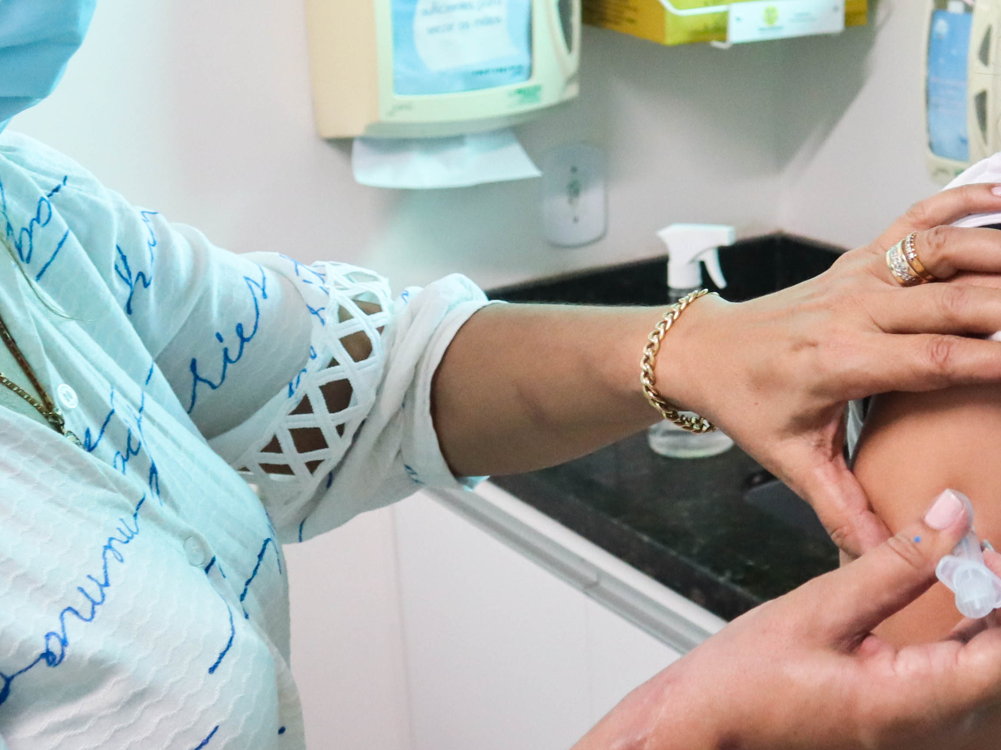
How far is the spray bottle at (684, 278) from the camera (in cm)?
194.7
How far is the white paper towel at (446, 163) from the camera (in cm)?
195.2
